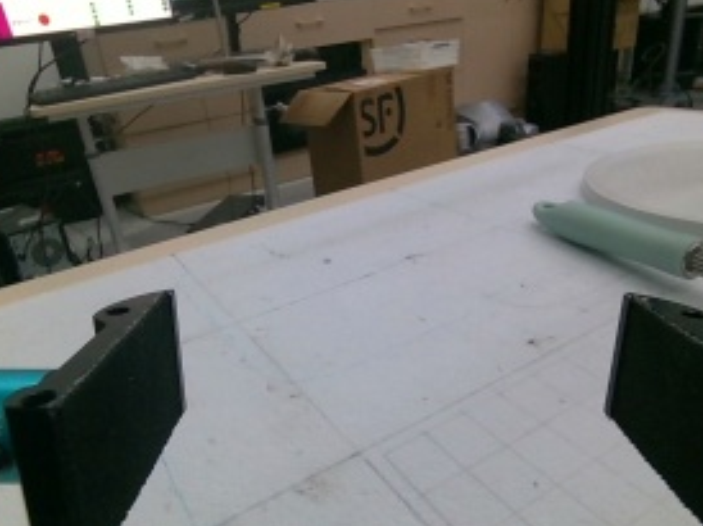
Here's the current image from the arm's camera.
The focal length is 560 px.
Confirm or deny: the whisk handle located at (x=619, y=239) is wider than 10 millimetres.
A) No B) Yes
B
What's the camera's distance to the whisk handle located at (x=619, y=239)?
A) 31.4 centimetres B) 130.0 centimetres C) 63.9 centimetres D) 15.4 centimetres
A
